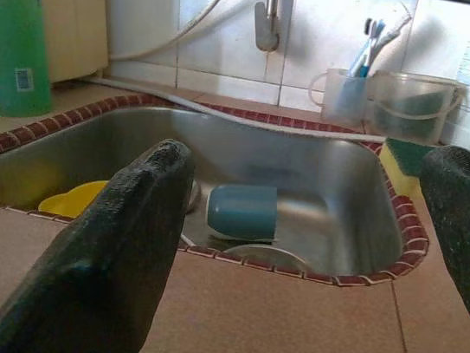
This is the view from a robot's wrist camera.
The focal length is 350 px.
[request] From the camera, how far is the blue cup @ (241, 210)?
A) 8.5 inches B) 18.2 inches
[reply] B
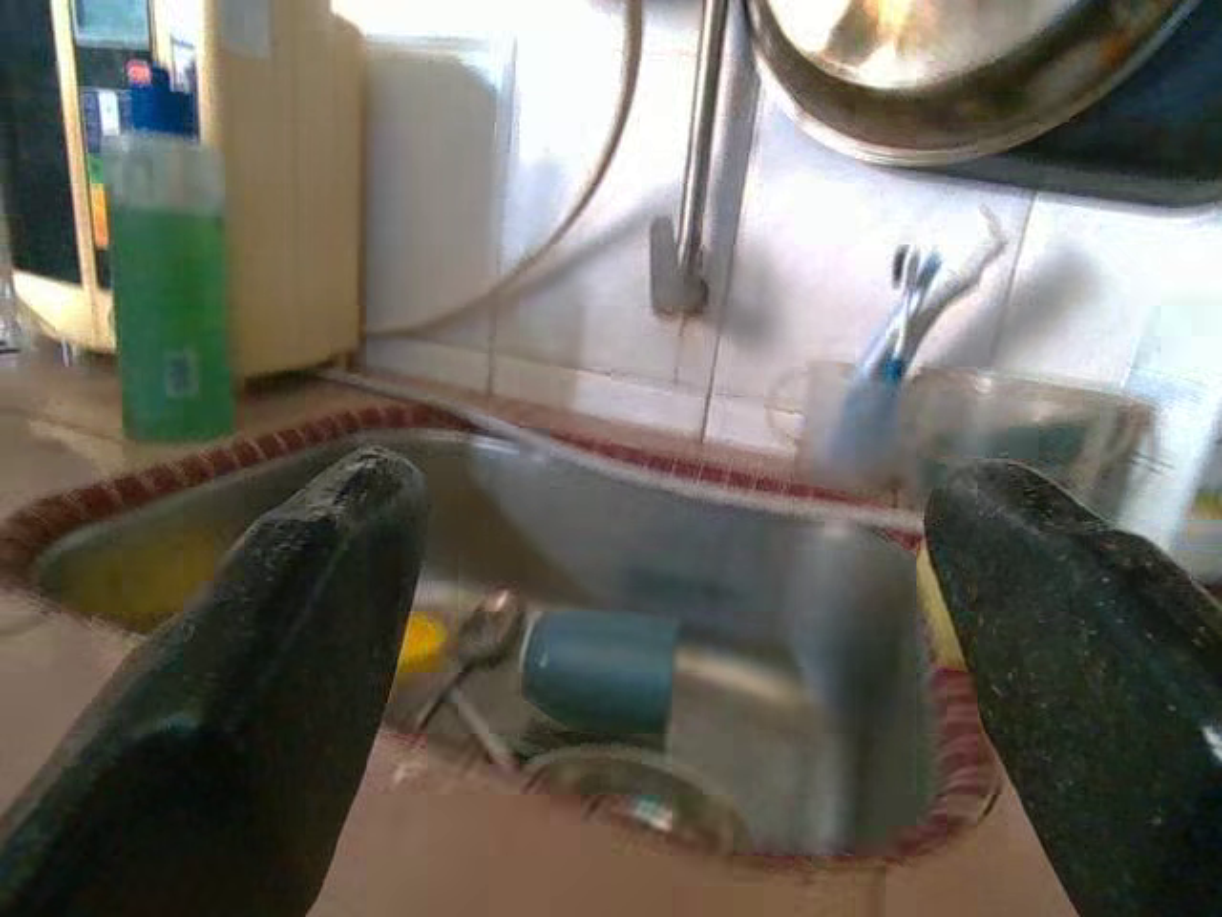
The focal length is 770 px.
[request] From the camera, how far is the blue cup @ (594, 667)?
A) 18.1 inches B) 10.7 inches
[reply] A
